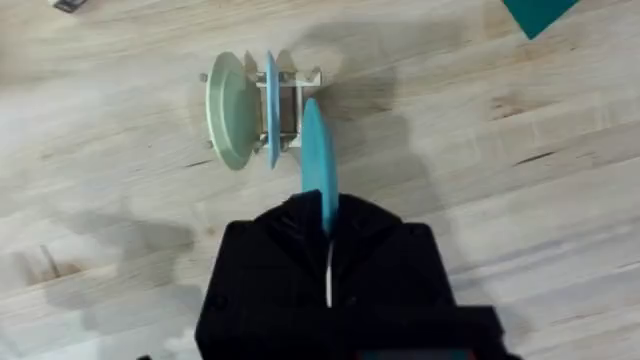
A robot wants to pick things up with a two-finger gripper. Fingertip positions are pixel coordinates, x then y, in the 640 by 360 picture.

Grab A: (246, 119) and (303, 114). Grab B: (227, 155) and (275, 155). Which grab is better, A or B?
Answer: A

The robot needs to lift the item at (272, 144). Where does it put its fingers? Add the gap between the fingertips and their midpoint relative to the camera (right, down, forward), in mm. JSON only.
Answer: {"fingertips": [[259, 112], [290, 113]], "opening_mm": 29, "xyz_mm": [-46, -57, 339]}

